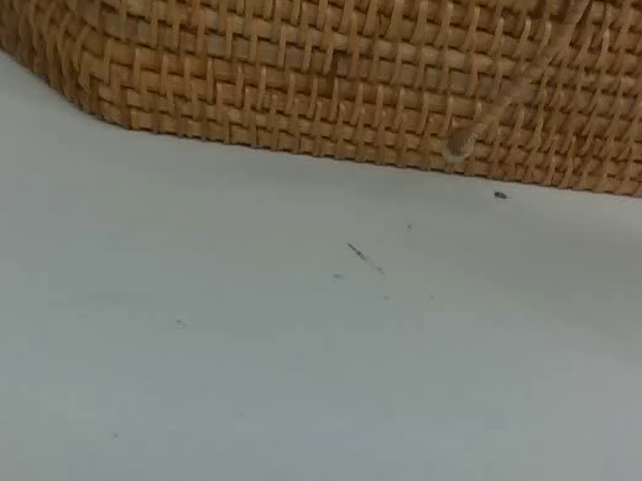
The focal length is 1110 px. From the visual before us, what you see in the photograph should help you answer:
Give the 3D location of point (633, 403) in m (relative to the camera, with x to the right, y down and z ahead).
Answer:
(0.087, 0.045, 0.308)

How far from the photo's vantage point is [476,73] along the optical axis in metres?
0.332

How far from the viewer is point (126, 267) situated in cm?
29.3

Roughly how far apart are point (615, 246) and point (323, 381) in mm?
130

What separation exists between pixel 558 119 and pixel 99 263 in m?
0.147

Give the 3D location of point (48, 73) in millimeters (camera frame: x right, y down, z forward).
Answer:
(-82, -50, 341)

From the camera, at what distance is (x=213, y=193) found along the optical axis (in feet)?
1.073

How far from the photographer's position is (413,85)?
33.4cm

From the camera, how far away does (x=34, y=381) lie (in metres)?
0.255

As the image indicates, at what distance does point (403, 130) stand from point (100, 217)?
9.7 centimetres

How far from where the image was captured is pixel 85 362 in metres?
0.264

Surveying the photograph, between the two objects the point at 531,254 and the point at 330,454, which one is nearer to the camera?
the point at 330,454

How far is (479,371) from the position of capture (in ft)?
0.986

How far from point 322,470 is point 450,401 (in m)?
0.047

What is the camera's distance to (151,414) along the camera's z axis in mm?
257

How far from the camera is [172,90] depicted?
1.080 ft

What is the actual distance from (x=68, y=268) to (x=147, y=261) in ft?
0.071

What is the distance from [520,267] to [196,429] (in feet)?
0.421

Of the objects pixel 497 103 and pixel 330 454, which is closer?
pixel 330 454

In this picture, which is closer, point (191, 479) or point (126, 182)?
point (191, 479)

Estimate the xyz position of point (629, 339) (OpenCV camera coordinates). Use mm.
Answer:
(91, 29, 329)
